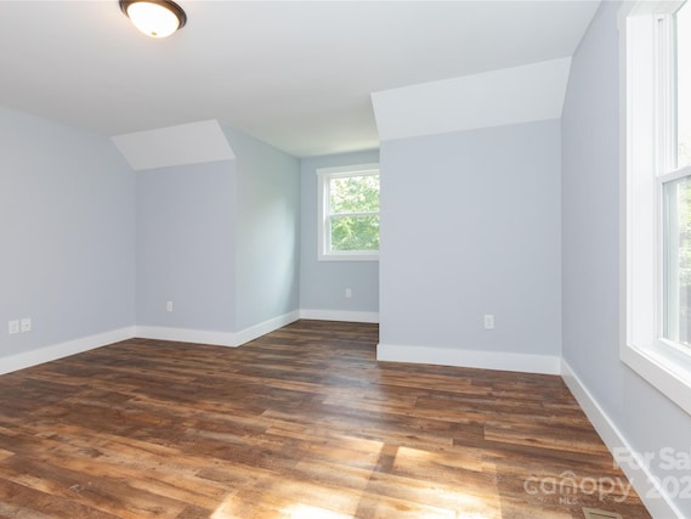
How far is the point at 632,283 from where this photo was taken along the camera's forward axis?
4.76ft

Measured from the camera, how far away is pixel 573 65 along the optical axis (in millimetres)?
2315

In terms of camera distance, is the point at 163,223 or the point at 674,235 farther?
the point at 163,223

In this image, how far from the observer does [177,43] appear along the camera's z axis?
7.16 feet

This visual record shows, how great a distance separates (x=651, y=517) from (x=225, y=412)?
6.97 feet

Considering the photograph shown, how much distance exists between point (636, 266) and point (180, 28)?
2.70 m

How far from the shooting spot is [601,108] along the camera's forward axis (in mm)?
1802

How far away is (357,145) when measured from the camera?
4405mm

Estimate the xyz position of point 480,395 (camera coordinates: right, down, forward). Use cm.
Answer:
(94, 95, 236)

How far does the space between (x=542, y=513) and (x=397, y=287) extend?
6.62 ft

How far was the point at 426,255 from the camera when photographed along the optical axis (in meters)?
3.07

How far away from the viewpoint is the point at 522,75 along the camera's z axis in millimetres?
2510

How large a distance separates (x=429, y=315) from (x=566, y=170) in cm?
157

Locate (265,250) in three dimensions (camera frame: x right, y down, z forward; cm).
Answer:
(-100, -11, 428)

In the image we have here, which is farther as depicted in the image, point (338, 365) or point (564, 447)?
point (338, 365)

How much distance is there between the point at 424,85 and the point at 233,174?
85.1 inches

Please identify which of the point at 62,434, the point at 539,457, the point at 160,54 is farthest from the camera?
the point at 160,54

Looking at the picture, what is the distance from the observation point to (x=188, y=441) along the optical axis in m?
1.85

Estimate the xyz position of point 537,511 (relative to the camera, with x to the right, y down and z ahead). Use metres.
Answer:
(0.74, 0.97, 1.31)

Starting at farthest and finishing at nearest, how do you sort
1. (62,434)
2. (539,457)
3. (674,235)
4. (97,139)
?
(97,139)
(62,434)
(539,457)
(674,235)

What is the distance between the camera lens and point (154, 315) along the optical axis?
4.14m

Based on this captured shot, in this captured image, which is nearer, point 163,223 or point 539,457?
point 539,457

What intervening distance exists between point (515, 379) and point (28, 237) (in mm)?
4460
